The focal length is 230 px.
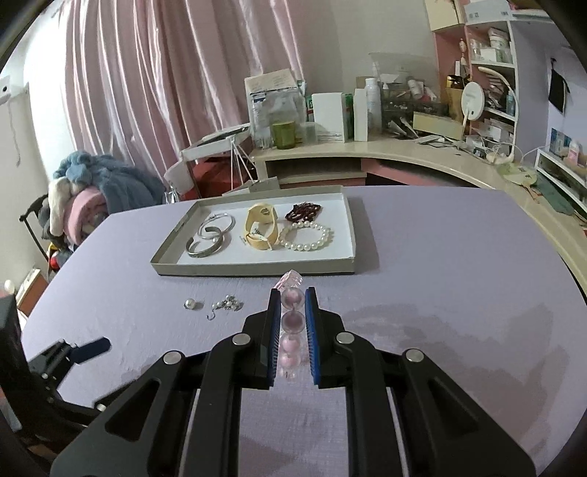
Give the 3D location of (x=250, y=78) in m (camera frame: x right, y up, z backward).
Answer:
(-0.171, 0.640, -0.730)

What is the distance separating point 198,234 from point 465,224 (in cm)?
45.9

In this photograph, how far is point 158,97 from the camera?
0.824 m

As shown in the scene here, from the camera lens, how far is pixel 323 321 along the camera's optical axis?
3.64 inches

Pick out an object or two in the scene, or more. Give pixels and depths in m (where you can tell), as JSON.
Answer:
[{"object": "pink bead bracelet", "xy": [292, 323]}, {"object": "cluttered desk", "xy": [367, 147], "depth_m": 0.692}, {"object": "pearl bracelet", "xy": [306, 237]}, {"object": "pearl stud", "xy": [190, 303], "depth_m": 0.249}, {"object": "cream band", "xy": [261, 228]}, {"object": "grey tray", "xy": [253, 270], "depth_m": 0.270}]

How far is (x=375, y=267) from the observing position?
0.866 ft

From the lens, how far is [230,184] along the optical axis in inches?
30.04

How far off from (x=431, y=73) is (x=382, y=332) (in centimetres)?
118.5

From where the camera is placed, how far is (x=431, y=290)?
0.219m

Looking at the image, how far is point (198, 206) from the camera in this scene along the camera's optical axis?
0.437m

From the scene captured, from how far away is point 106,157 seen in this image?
926mm

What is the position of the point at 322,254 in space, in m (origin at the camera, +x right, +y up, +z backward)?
(0.038, -0.021, -0.296)

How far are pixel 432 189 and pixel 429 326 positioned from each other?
31.5 centimetres

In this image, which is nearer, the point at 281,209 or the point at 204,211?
the point at 281,209

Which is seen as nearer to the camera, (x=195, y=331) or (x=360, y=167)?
(x=195, y=331)

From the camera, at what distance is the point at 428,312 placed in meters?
0.200

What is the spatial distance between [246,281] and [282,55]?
3.417 feet

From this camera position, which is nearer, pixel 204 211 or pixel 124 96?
pixel 204 211
